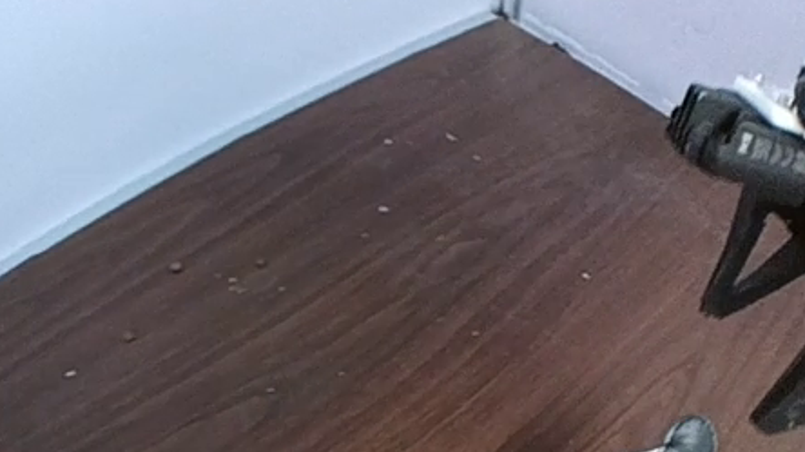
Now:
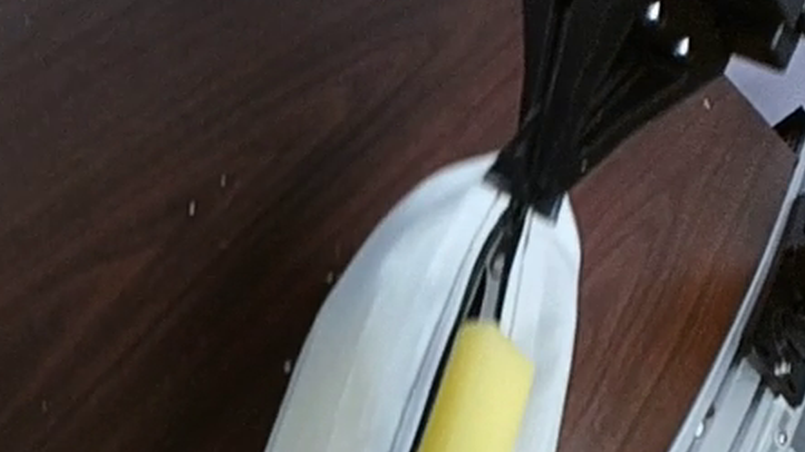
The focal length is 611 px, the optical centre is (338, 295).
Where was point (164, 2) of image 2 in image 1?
[462, 354]
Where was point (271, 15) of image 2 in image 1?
[555, 364]
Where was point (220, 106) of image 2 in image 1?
out of view
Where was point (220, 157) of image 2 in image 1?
out of view
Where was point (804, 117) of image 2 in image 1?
out of view
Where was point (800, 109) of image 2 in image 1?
out of view
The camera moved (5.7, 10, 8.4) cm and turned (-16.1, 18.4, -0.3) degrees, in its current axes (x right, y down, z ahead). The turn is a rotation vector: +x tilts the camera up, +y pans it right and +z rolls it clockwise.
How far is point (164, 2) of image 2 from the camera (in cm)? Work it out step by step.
Same point in image 1: (462, 354)
Lens distortion: too large to triangulate
Depth ≈ 33.5 cm
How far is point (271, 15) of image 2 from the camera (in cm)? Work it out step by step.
Same point in image 1: (555, 364)
Lens distortion: too large to triangulate
Depth ≈ 34.8 cm
